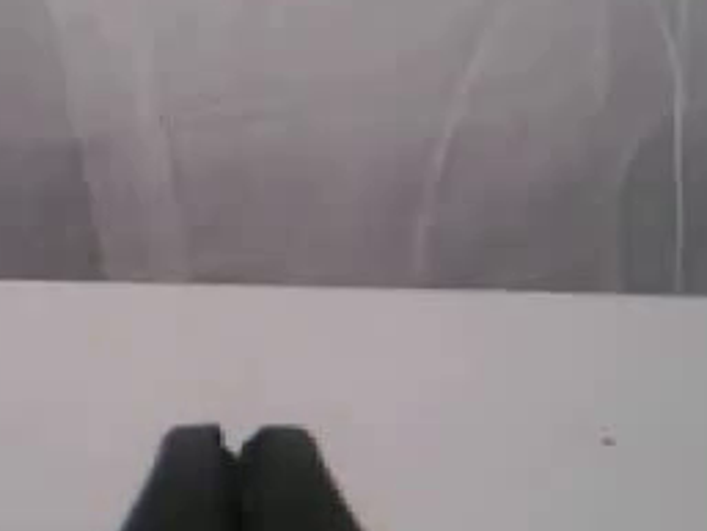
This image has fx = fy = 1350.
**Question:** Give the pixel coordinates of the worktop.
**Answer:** <661, 474>

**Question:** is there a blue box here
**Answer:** No

